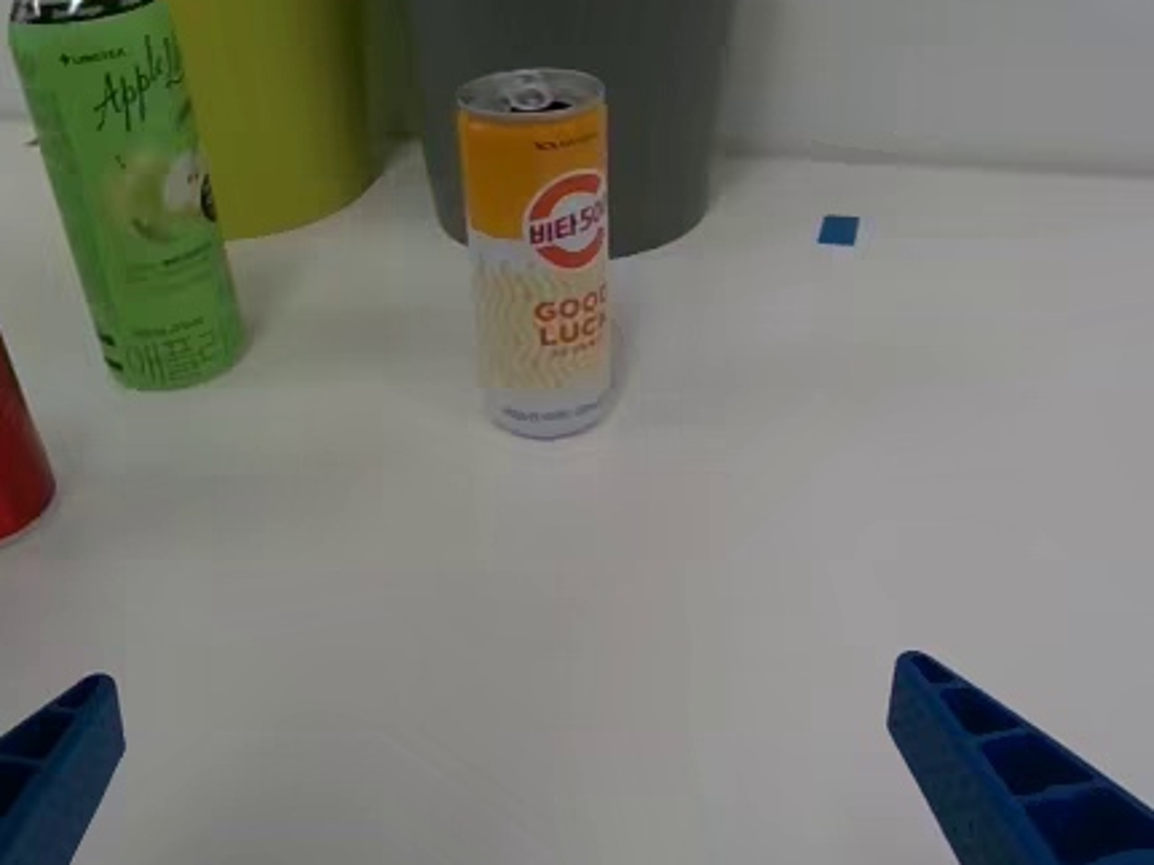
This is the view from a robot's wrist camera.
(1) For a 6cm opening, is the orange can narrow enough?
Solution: yes
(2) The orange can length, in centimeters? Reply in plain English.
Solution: Judging from the image, the orange can is about 14.0cm long.
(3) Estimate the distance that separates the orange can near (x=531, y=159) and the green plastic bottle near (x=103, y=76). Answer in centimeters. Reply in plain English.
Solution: Straight-line distance, the orange can near (x=531, y=159) to the green plastic bottle near (x=103, y=76): 17.1cm.
